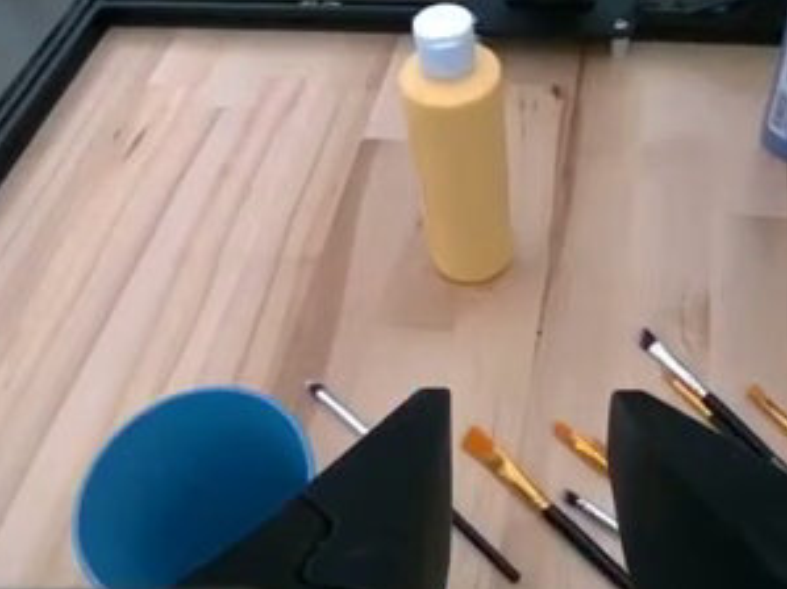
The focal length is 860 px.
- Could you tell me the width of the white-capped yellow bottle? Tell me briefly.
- I'd say 4.5 centimetres.
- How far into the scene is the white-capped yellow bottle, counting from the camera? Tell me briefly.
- Roughly 39.0 centimetres from the viewpoint.
